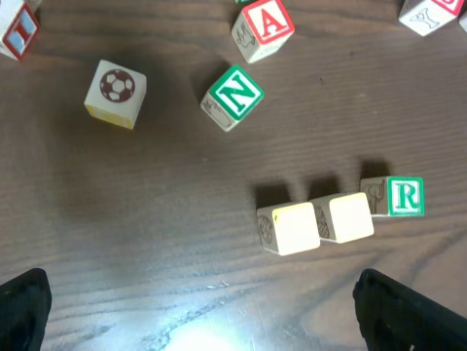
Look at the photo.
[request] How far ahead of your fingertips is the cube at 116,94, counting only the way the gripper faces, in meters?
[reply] around 0.125 meters
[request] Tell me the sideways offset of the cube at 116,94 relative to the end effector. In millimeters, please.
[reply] 51 millimeters to the left
